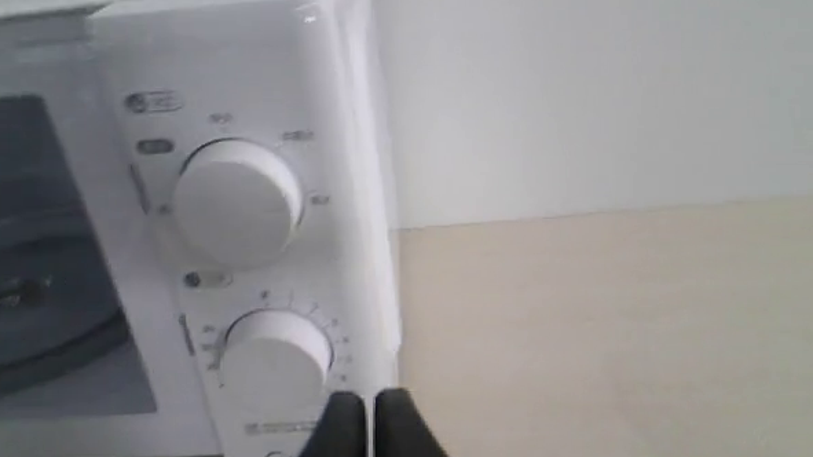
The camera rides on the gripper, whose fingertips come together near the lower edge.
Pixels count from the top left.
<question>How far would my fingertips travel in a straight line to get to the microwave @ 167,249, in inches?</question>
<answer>Around 6.5 inches</answer>
